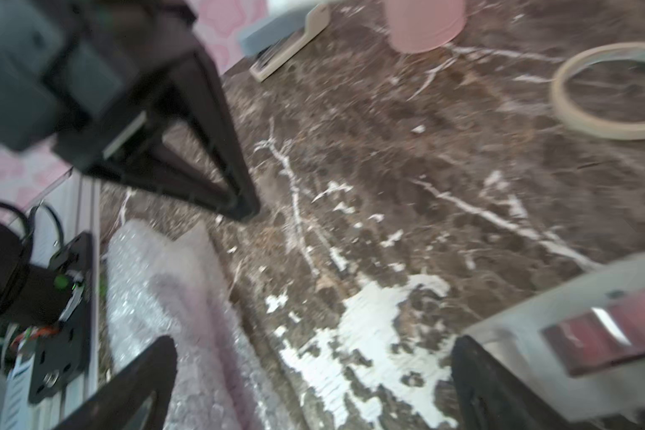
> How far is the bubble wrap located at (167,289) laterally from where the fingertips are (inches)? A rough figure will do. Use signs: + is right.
-5
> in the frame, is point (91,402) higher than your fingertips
no
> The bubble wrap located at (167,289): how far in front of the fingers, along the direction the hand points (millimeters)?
117
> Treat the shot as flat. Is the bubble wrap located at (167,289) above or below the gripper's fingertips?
above
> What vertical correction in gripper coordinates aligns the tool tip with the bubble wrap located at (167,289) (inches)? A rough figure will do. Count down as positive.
4
